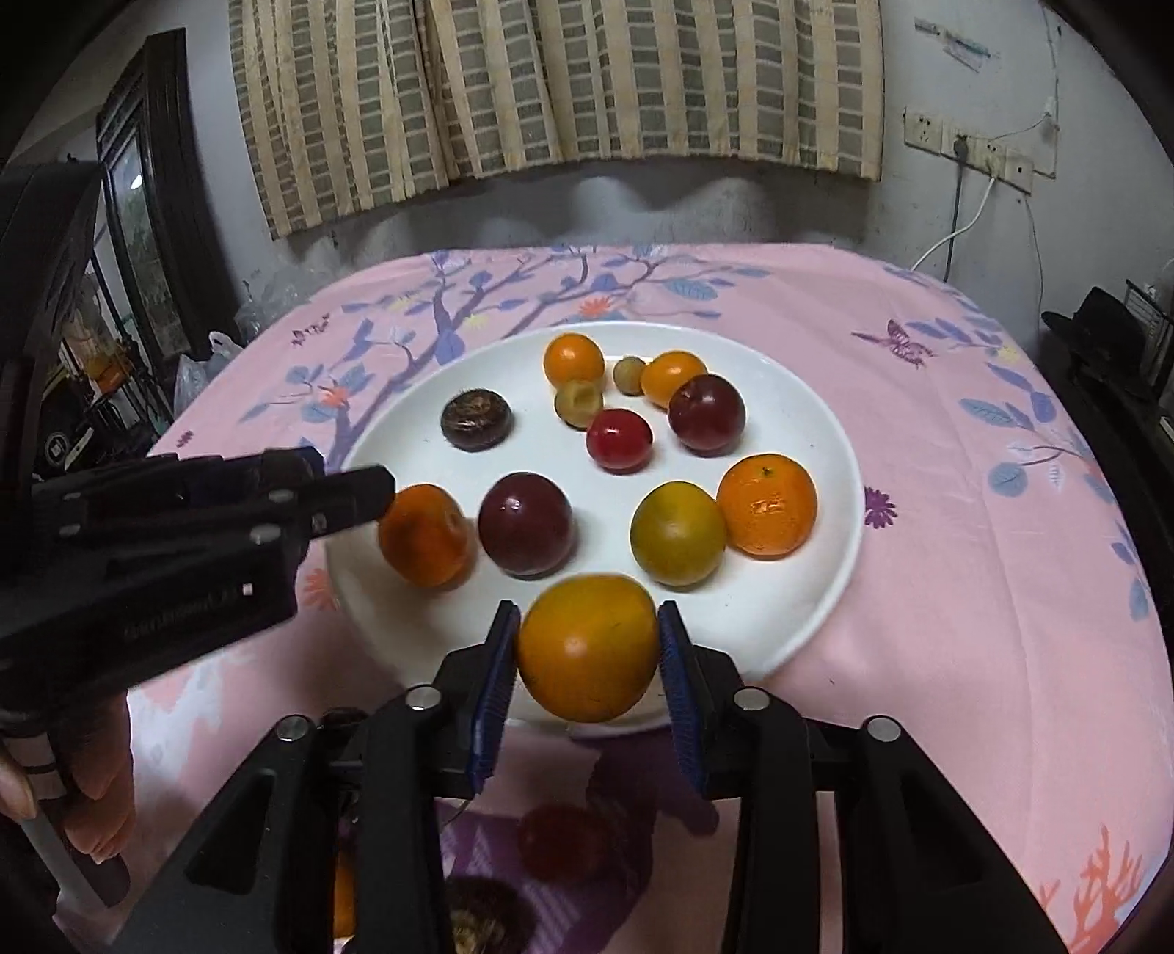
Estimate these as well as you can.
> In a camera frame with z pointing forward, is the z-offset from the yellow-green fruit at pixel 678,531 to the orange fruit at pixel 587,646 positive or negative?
Negative
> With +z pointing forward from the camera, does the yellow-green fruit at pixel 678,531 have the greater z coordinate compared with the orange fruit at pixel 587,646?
Yes
